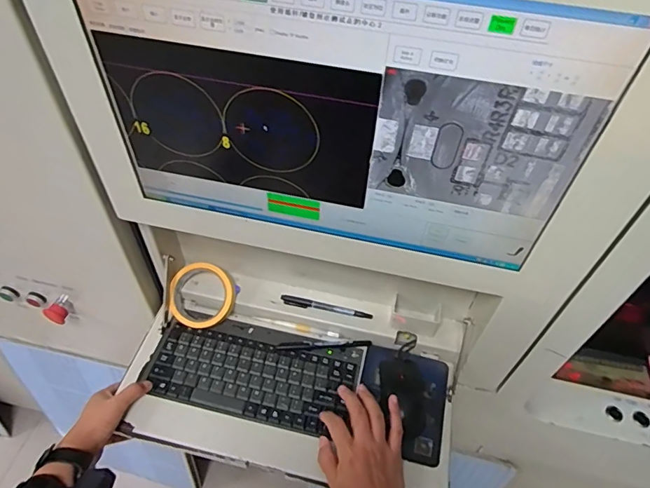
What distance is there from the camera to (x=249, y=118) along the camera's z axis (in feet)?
1.353

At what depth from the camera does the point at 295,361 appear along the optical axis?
67.0cm

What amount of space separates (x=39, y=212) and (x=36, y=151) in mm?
187

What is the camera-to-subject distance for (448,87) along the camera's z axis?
0.346m

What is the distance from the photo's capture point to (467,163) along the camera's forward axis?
0.392m

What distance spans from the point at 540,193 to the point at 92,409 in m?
0.573

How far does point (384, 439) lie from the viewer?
56.6cm

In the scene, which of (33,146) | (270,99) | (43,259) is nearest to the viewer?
(270,99)

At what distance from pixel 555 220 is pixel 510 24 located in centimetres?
18.5

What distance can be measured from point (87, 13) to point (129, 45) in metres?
0.043

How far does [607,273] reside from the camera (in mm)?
447

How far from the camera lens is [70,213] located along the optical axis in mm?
1301

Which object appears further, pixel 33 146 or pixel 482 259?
pixel 33 146

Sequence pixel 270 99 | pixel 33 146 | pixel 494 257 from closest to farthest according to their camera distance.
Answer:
1. pixel 270 99
2. pixel 494 257
3. pixel 33 146

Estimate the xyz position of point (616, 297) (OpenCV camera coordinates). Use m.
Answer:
(0.295, 0.054, 0.471)

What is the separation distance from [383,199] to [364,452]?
305 millimetres

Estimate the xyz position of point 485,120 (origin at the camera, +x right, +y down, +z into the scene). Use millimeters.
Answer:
(124, -95, 359)

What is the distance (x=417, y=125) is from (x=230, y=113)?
0.533 feet

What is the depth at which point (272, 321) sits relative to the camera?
70.3 cm

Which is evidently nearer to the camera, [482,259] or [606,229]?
[606,229]

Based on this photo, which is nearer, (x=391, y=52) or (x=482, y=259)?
(x=391, y=52)

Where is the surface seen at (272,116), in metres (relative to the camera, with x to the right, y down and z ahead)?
(-0.046, -0.111, 0.405)

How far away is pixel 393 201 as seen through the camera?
44.4 cm
